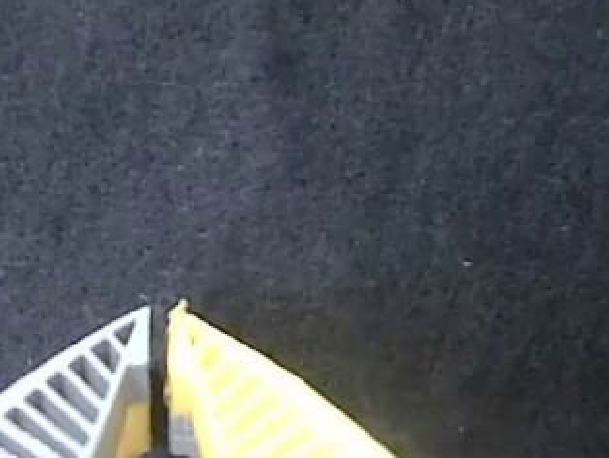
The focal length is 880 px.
The distance from the camera to pixel (26,410) comes out to 0.102 m.
Pixel (553,224) has a depth from the camera of 0.137 m.
Between pixel (608,0) and pixel (4,410), the greater distance from the camera belongs to pixel (608,0).
Pixel (608,0) and pixel (26,410) sit about 0.103 m from each other.
From pixel (553,224) to pixel (299,125) it is 0.041 m.
The estimated depth of pixel (299,125) from the camera is 0.138 m.
The actual distance between pixel (336,311) and pixel (251,61) is close to 0.041 m.
The z-distance from the camera to pixel (336,311) is 0.136 m.
